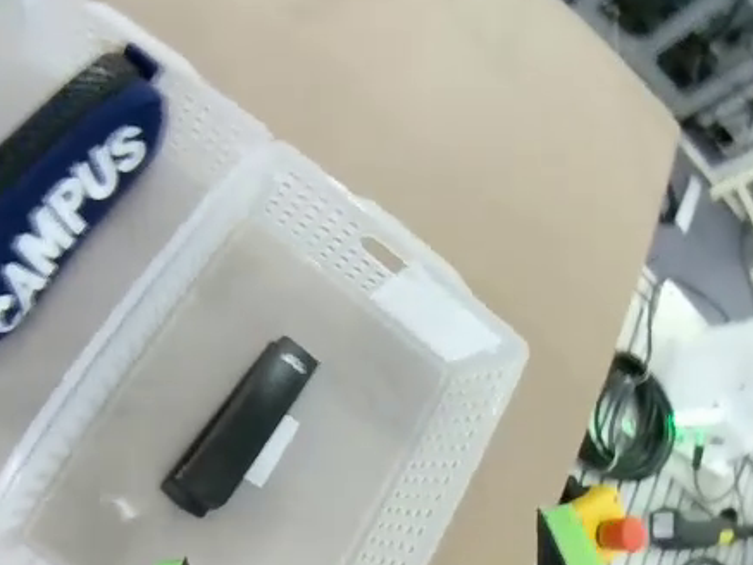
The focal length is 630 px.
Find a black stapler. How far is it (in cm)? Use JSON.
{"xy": [238, 426], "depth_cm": 34.4}
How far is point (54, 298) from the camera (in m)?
0.35
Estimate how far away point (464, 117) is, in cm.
52.0
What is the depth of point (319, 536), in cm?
39.9
